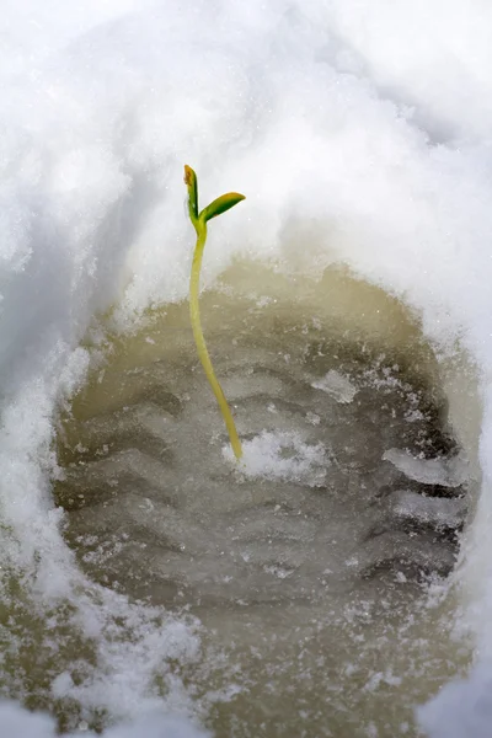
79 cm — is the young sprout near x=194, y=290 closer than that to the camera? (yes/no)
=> Yes.
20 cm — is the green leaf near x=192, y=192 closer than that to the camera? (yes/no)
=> No.
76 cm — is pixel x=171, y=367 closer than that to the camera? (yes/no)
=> Yes.
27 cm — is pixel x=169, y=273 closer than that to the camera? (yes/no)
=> No.
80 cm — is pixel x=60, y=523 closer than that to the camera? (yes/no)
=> Yes.
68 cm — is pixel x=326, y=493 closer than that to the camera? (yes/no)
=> Yes.
